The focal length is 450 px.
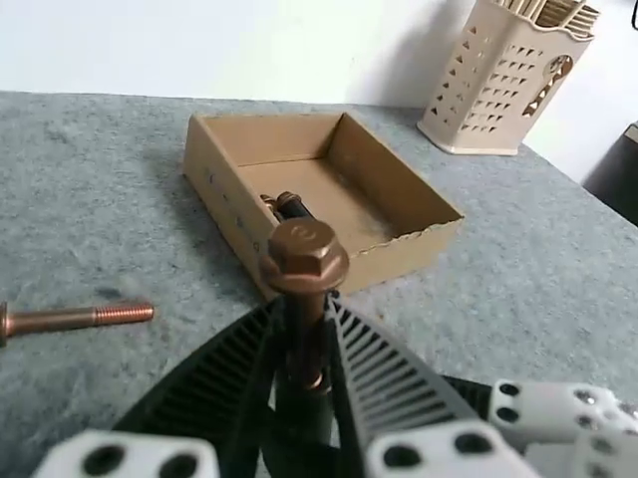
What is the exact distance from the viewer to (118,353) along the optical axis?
0.227 metres

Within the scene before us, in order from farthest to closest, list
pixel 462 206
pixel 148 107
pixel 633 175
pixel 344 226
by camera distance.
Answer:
pixel 633 175 > pixel 462 206 > pixel 148 107 > pixel 344 226

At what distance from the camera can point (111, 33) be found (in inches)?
14.84

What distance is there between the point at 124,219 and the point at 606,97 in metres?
0.860

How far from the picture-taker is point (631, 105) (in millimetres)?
882

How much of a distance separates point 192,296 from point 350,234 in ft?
0.458

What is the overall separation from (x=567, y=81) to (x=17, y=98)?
2.449 feet

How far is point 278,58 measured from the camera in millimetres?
468

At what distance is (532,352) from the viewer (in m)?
0.321

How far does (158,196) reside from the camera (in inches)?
12.76

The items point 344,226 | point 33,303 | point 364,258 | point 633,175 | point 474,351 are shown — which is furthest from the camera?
point 633,175

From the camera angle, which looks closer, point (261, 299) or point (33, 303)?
point (33, 303)

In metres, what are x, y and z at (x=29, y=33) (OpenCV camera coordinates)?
(-0.224, -0.159, 0.347)

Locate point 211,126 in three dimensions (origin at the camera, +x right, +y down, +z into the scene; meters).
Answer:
(-0.080, -0.083, 0.337)

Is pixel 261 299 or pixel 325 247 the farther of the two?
pixel 261 299

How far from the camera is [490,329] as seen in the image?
12.80 inches

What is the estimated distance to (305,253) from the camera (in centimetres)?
10.8

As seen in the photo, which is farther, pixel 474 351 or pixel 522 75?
pixel 522 75

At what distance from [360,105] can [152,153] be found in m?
0.294

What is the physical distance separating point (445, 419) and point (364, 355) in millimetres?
23

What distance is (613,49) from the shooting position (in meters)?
0.720

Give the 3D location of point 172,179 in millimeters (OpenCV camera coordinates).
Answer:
(-111, -45, 344)

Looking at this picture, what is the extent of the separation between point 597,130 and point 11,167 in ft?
3.178
